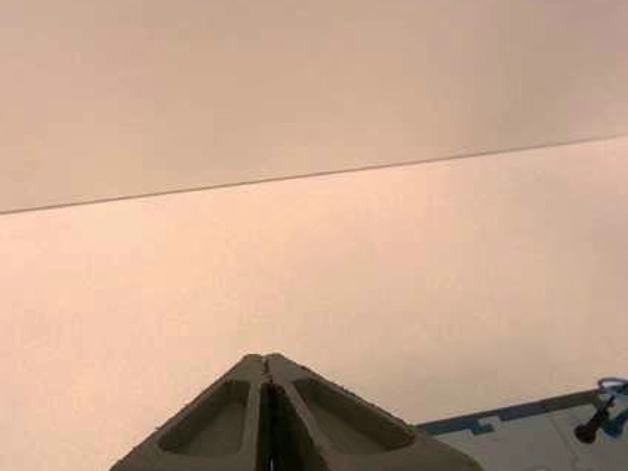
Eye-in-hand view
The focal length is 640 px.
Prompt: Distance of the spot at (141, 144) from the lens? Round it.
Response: That's 64 centimeters.

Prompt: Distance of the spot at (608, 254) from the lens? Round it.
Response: That's 74 centimeters.

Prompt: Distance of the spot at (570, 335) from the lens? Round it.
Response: That's 65 centimeters.

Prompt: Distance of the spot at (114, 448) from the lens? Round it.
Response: That's 47 centimeters.

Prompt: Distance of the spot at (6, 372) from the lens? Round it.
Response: That's 50 centimeters.

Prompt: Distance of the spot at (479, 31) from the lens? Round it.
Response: That's 71 centimeters.

